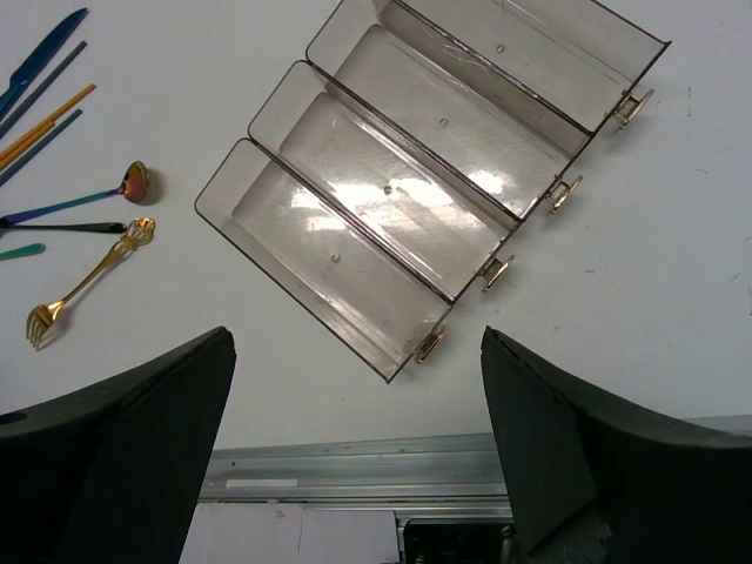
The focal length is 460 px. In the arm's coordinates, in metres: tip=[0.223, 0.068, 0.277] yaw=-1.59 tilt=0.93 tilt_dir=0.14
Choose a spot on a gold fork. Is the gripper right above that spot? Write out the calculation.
Gold fork: at (139, 234)
Spot straight below the gripper: (434, 314)
Offset right in the image: about -0.302 m
Offset up in the image: about 0.078 m
Image right, in the arm's axes = (cos(yaw), sin(yaw)) = (cos(-1.59), sin(-1.59)) = (-0.019, -1.000)
Image up, in the arm's axes = (-sin(yaw), cos(yaw)) = (1.000, -0.019)
Move = offset right * image right + offset up * image up = -0.302 * (-0.019, -1.000) + 0.078 * (1.000, -0.019) = (0.084, 0.301) m
Goal = tip + move = (0.223, 0.068) + (0.084, 0.301) = (0.307, 0.369) m
Length of the move = sqrt(0.084^2 + 0.301^2) = 0.313 m
Lined up (within 0.02 m)? 0.313 >= 0.02, so no
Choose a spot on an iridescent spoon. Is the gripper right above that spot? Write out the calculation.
Iridescent spoon: at (134, 187)
Spot straight below the gripper: (434, 314)
Offset right in the image: about -0.291 m
Offset up in the image: about 0.121 m
Image right, in the arm's axes = (cos(yaw), sin(yaw)) = (cos(-1.59), sin(-1.59)) = (-0.019, -1.000)
Image up, in the arm's axes = (-sin(yaw), cos(yaw)) = (1.000, -0.019)
Move = offset right * image right + offset up * image up = -0.291 * (-0.019, -1.000) + 0.121 * (1.000, -0.019) = (0.127, 0.289) m
Goal = tip + move = (0.223, 0.068) + (0.127, 0.289) = (0.350, 0.357) m
Length of the move = sqrt(0.127^2 + 0.289^2) = 0.316 m
Lined up (within 0.02 m)? 0.316 >= 0.02, so no
